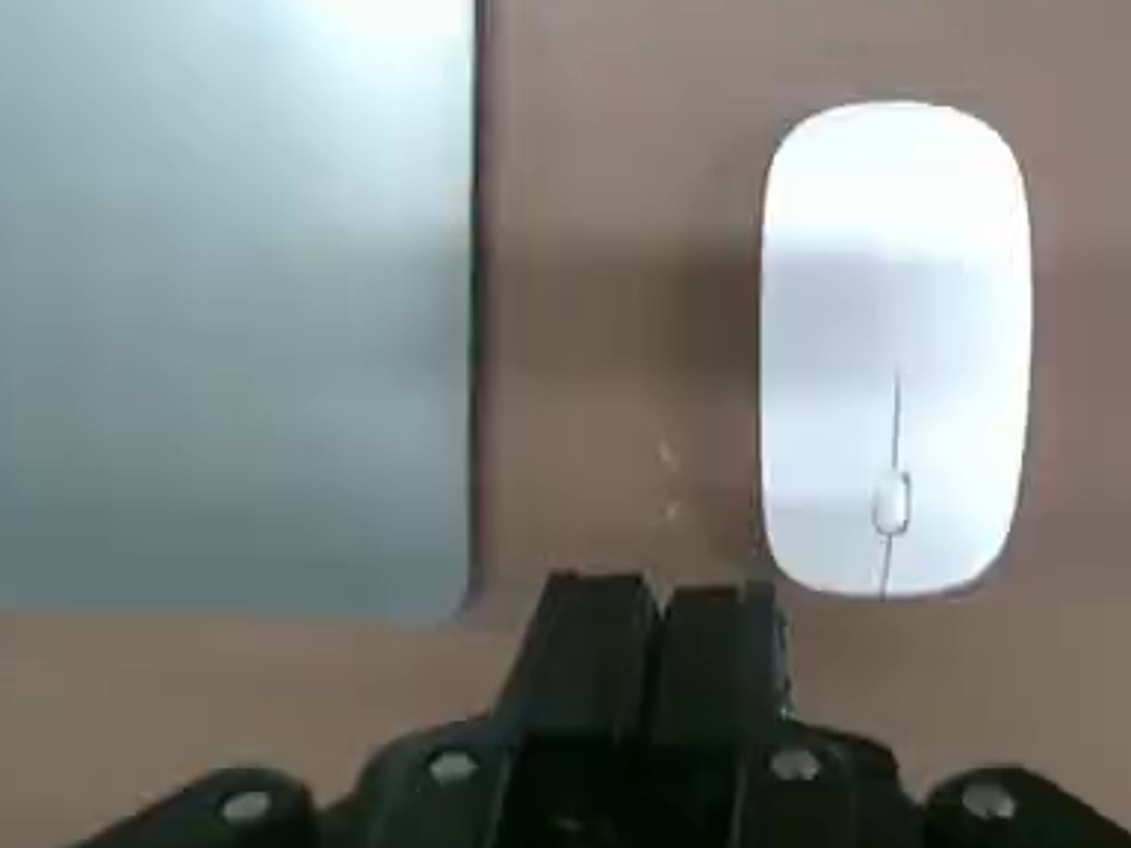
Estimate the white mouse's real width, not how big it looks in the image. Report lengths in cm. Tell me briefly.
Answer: Around 6.0 cm across.
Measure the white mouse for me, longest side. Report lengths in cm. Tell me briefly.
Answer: Probably 11.2 cm.
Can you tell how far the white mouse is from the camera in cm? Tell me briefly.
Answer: Looks like 25.1 cm.
